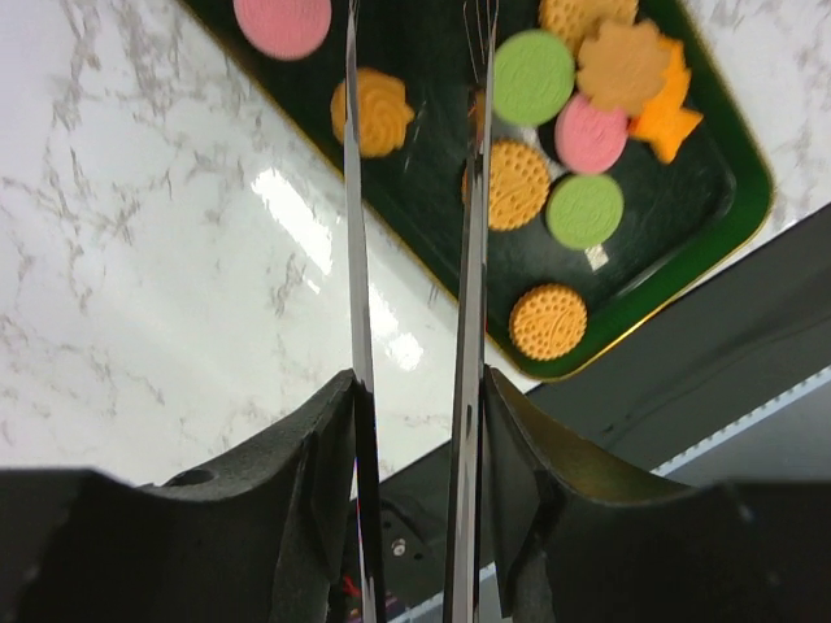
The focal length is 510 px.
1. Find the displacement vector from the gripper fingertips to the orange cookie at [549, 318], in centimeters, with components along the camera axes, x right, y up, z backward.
(7.9, 1.5, -16.0)
